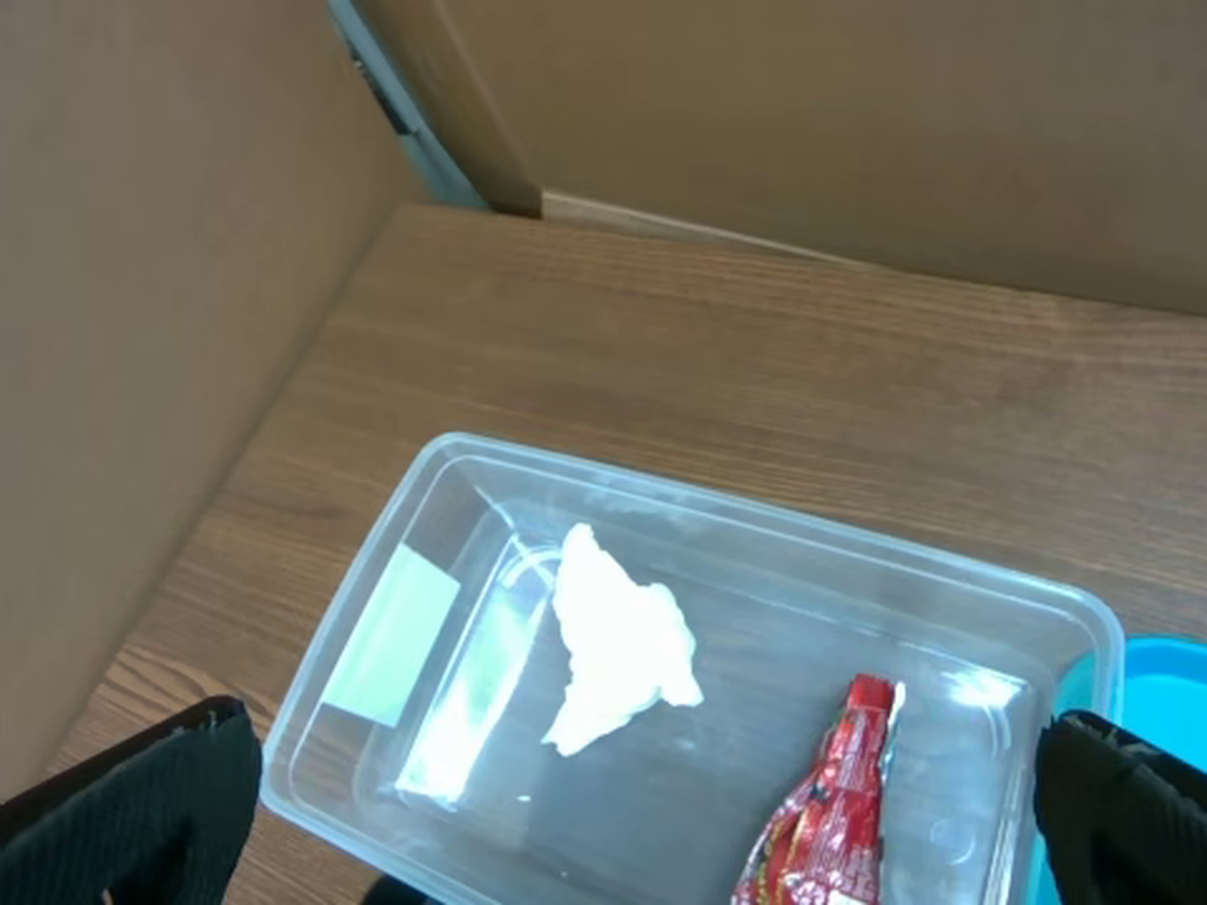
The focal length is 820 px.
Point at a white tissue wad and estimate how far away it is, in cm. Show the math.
Location: (624, 629)
Edges: (563, 639), (691, 647)
Size in the image = sqrt((691 - 563)^2 + (647 - 639)^2) = 128 px
Actual size ≈ 6.2 cm
Depth = focal length * actual size / size in the image = 820 * 6.2 / 128 = 39.7 cm
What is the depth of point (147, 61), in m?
0.471
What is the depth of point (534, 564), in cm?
47.2
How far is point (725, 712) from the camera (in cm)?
41.2
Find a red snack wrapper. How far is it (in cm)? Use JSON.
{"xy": [813, 863], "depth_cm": 34.4}
